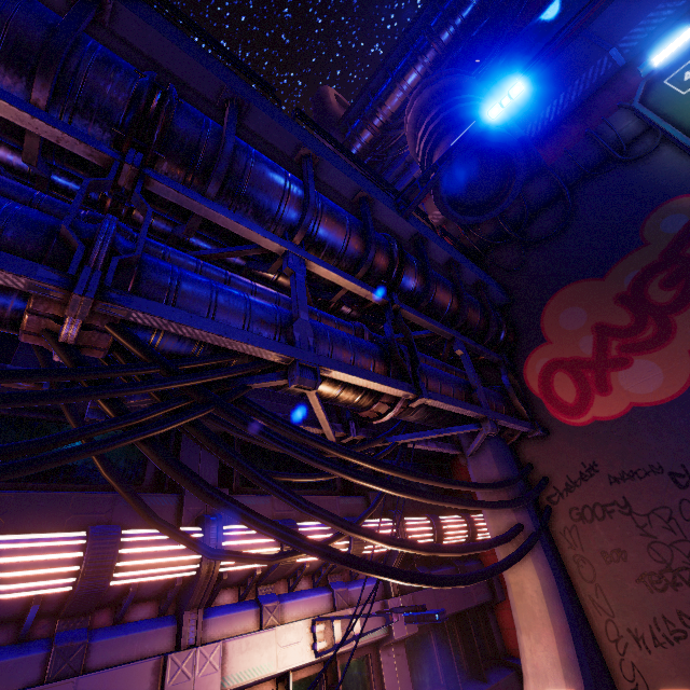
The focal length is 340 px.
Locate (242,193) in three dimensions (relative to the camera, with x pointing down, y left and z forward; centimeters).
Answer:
(-240, 163, 546)

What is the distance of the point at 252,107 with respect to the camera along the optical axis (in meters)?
5.89

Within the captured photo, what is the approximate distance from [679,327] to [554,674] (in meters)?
8.00

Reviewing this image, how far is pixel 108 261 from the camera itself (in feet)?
12.0

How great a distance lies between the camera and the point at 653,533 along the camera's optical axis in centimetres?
764

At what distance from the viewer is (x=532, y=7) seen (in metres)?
28.9

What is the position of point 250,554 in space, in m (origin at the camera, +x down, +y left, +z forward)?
(2.83, 1.27, 4.65)

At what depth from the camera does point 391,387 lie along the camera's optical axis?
5.68 metres

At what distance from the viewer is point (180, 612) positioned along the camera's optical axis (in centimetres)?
588

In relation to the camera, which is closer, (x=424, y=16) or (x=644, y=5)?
(x=644, y=5)

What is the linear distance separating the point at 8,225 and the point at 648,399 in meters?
11.9

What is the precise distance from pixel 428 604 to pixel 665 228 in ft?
38.4

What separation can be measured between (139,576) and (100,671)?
1150mm

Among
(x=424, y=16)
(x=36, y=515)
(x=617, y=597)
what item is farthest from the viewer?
(x=424, y=16)

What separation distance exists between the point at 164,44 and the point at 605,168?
12.0 metres

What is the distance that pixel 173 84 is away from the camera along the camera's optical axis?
5121 millimetres

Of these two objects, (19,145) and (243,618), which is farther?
(243,618)

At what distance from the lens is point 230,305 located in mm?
4621

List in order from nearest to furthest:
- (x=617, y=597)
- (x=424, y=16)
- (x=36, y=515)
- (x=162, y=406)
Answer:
(x=162, y=406) < (x=36, y=515) < (x=617, y=597) < (x=424, y=16)

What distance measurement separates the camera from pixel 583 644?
7449 mm

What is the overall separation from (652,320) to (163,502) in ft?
39.0

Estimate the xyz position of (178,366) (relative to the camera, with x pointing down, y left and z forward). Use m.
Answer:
(0.25, 1.95, 4.04)
